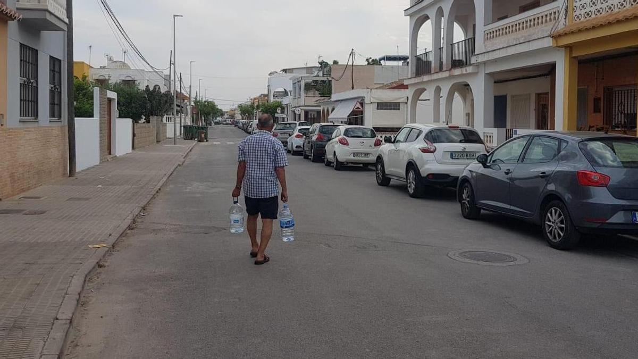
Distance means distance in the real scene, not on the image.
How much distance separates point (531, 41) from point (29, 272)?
14902 millimetres

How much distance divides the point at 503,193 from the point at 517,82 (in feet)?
48.7

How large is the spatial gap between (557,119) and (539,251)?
944 centimetres

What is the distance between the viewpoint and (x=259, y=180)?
7766mm

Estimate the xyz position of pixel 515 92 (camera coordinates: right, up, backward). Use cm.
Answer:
(730, 323, -2412)

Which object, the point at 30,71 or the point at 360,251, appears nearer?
the point at 360,251

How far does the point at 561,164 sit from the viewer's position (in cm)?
892

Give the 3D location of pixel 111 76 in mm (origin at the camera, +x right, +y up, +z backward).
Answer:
(-23295, 11603, -73188)

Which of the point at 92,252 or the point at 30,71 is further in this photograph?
the point at 30,71

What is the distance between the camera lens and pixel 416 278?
23.6ft

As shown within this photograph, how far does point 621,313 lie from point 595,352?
1200mm

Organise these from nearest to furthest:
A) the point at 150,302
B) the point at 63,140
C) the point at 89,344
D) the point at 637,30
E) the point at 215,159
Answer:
the point at 89,344 < the point at 150,302 < the point at 637,30 < the point at 63,140 < the point at 215,159

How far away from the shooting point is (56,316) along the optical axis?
5.58m

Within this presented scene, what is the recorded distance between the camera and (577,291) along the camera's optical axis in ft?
22.0

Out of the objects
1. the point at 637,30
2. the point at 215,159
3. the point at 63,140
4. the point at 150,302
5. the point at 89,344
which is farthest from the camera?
the point at 215,159

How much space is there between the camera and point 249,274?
7473 millimetres

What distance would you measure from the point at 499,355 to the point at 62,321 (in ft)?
11.6

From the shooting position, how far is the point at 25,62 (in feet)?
50.7

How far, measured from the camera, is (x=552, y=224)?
8961mm

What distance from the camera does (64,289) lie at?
6477 mm

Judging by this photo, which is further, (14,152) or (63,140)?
(63,140)

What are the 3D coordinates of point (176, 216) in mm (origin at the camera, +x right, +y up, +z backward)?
(-2660, -694, -12125)

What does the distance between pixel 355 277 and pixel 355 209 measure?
5.52 meters
